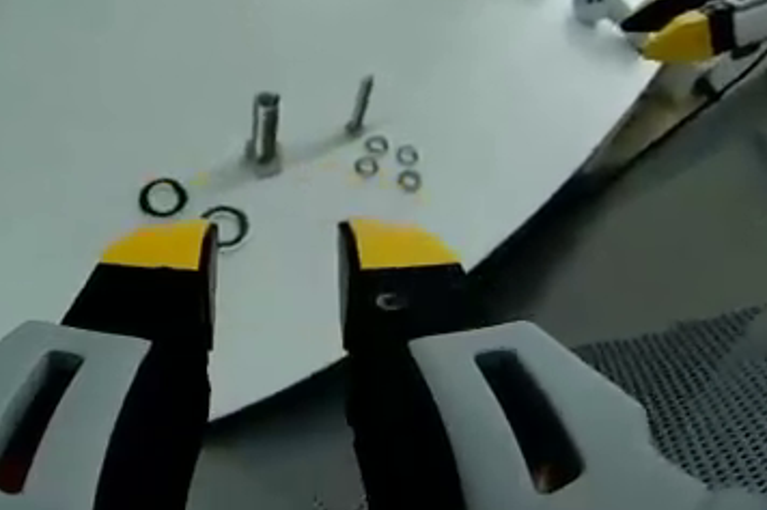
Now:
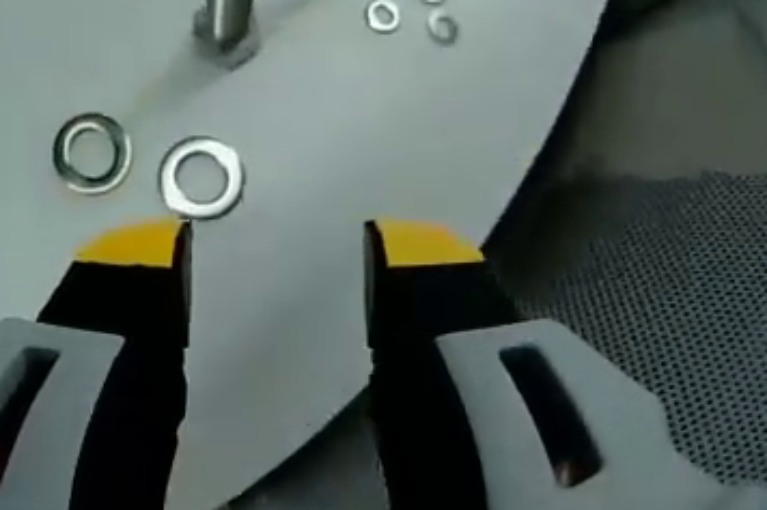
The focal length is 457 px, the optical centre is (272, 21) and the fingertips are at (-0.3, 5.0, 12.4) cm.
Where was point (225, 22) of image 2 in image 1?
[261, 145]
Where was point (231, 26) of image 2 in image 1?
[264, 148]
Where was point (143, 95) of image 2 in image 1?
[200, 177]
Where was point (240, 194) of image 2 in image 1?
[252, 237]
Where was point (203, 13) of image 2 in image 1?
[251, 142]
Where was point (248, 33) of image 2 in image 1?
[275, 156]
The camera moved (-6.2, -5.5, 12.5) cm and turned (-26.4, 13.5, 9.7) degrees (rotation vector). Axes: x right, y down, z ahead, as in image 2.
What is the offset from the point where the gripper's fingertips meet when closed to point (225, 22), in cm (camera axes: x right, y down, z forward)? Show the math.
Match in image 1: (261, 145)
Lens distortion: small
Without the rotation = (261, 145) rotated by (26.4, -13.5, -9.7) degrees = (154, -60)
Shift in y = -60 - 22 = -82 px
Pixels from centre = -60 - 21 = -81 px
Depth = (focal length * move down - pixels from centre * move ahead) / shift = (457 * (-5.5) - (-81) * 12.5) / (-82) = (-2513.5 - (-1012.5)) / (-82) = -1501 / (-82) = 18.3 cm
Right of the camera = (x - centre x) * depth / focal length = (225 - 272) * 18.3 / 457 = -1.9 cm
Down from the camera = (y - centre y) * depth / focal length = (22 - 21) * 18.3 / 457 = 0.0 cm
Offset = (right, down, depth) - fingertips = (-1.9, 0.0, 18.3) - (-0.3, 5.0, 12.4) = (-1.6, -5.0, 5.9) cm
Between the fingers? no
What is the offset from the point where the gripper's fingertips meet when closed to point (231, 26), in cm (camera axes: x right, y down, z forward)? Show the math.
Match in image 1: (264, 148)
Lens distortion: small
Without the rotation = (264, 148) rotated by (26.4, -13.5, -9.7) degrees = (157, -57)
Shift in y = -57 - 26 = -83 px
Pixels from centre = -57 - 21 = -78 px
Depth = (focal length * move down - pixels from centre * move ahead) / shift = (457 * (-5.5) - (-78) * 12.5) / (-83) = (-2513.5 - (-975)) / (-83) = -1538.5 / (-83) = 18.5 cm
Right of the camera = (x - centre x) * depth / focal length = (231 - 272) * 18.5 / 457 = -1.7 cm
Down from the camera = (y - centre y) * depth / focal length = (26 - 21) * 18.5 / 457 = 0.2 cm
Offset = (right, down, depth) - fingertips = (-1.7, 0.2, 18.5) - (-0.3, 5.0, 12.4) = (-1.4, -4.8, 6.1) cm
Between the fingers? no
